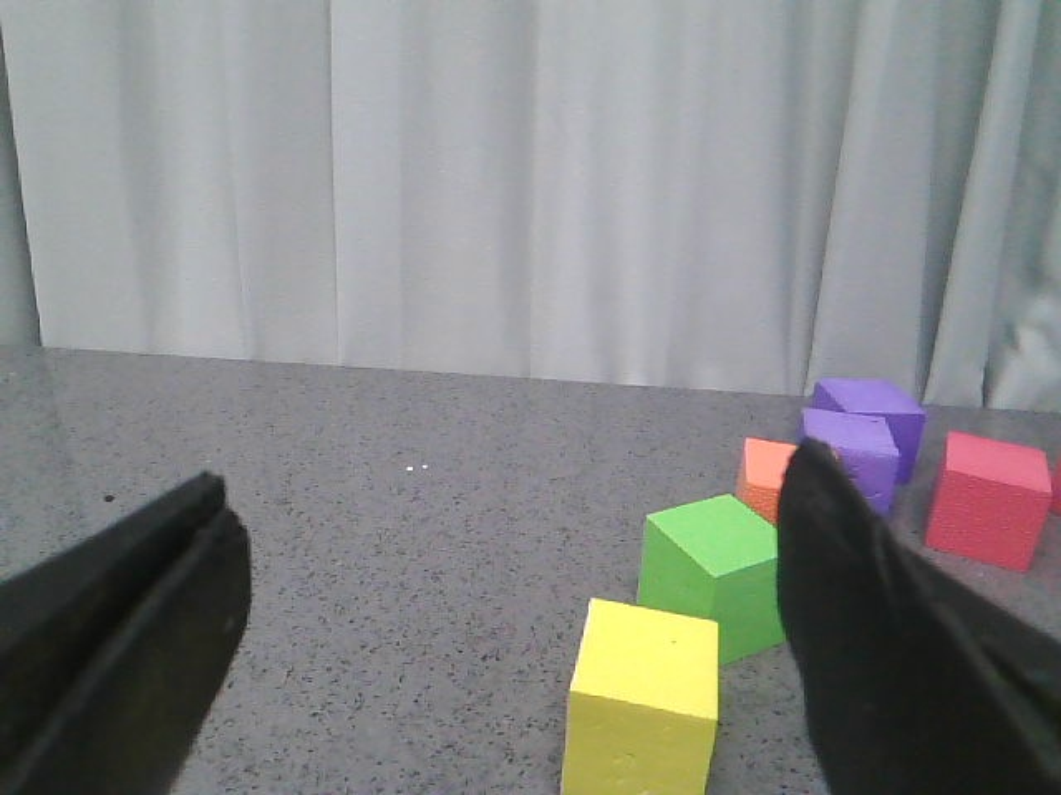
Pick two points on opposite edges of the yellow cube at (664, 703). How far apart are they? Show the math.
Actual size ≈ 5.9 cm
Endpoints: (569, 696), (716, 708)
Size in the image = √((716 − 569)² + (708 − 696)²) = 147 px
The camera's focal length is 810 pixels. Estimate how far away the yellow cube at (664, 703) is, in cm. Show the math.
Distance from the camera = focal length × actual size ÷ size in the image = 810 × 5.9 ÷ 147 = 32.5 cm
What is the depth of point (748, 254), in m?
0.724
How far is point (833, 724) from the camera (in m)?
0.091
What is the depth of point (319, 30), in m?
0.688
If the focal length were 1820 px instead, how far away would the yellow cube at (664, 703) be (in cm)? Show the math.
Distance from the camera = focal length × actual size ÷ size in the image = 1820 × 5.9 ÷ 147 = 73.0 cm
